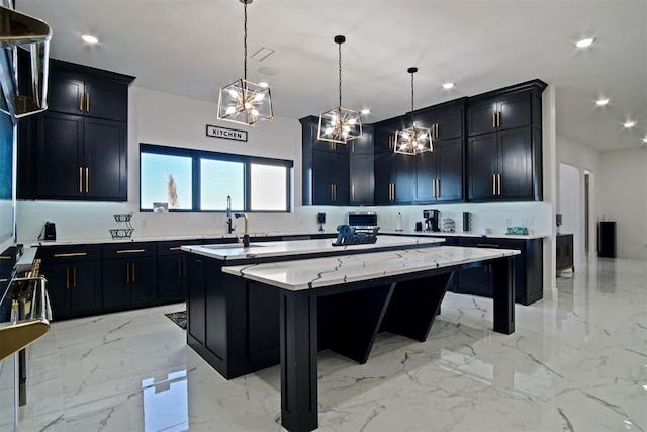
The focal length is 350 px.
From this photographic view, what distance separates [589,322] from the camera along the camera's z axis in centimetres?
394

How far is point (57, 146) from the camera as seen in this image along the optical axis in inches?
162

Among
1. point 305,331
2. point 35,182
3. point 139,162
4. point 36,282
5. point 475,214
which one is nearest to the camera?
point 36,282

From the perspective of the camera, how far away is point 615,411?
2164 mm

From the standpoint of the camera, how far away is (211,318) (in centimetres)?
281

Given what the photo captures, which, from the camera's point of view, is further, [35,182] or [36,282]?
[35,182]

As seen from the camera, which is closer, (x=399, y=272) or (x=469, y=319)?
(x=399, y=272)

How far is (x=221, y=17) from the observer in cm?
320

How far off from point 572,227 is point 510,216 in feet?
14.1

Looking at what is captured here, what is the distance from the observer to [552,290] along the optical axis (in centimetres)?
505

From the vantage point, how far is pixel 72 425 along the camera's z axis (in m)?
2.04

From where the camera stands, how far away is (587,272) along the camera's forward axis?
283 inches

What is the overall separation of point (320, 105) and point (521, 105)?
2970mm

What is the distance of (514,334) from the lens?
11.7 feet

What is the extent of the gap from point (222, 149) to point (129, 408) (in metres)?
4.23

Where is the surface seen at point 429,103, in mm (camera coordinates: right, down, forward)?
(1742, -1851, 5785)

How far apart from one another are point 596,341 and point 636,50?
10.4 ft

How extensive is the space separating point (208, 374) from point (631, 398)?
294 cm

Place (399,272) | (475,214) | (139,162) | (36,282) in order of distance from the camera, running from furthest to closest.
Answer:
(475,214)
(139,162)
(399,272)
(36,282)

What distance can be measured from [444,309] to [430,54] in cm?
312

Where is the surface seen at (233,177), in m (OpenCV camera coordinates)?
(-1.54, -0.65, 5.96)

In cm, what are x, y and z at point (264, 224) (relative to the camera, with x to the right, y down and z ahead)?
(-105, 14, 621)
